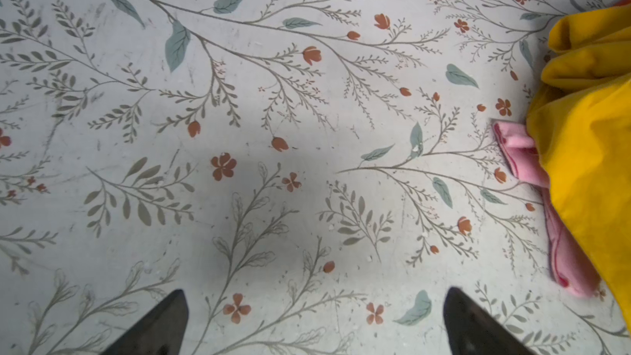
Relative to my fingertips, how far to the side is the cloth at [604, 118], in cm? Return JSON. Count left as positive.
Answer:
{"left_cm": -19.8}
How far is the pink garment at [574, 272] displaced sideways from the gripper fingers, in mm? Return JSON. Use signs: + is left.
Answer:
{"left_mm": -190}
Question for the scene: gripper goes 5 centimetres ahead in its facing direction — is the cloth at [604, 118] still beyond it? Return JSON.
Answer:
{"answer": true}
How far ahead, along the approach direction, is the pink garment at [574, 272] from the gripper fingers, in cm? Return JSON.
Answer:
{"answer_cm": 6.9}
